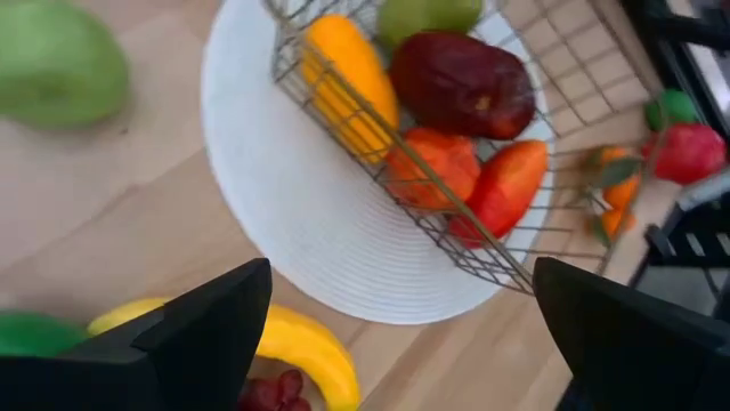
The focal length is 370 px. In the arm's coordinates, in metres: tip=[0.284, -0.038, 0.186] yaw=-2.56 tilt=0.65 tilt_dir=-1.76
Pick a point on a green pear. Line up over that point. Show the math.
Green pear: at (57, 63)
Going straight down, the gripper lands at: (264, 258)
Gap right in the picture ≈ -0.119 m
Gap up in the picture ≈ 0.102 m
Picture right, in the arm's axes = (cos(yaw), sin(yaw)) = (cos(-2.56), sin(-2.56)) = (-0.836, -0.549)
Picture up, in the arm's axes = (-sin(yaw), cos(yaw)) = (0.549, -0.836)
Move = gap right × picture right + gap up × picture up = -0.119 × (-0.836, -0.549) + 0.102 × (0.549, -0.836) = (0.155, -0.020) m
Target = tip + move = (0.284, -0.038) + (0.155, -0.020) = (0.439, -0.058) m
Length of the move = √(0.155² + (-0.020)²) = 0.156 m
Lined up already (within 0.02 m)? 0.156 ≥ 0.02, so no
